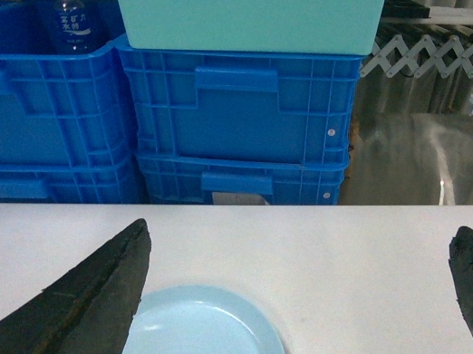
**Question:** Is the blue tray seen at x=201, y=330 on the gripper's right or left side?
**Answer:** Should be left.

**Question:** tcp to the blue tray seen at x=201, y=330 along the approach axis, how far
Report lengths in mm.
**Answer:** The blue tray seen at x=201, y=330 is 137mm ahead.

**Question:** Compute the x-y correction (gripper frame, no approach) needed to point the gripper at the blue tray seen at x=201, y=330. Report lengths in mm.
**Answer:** You'd move 74mm left and 250mm down.

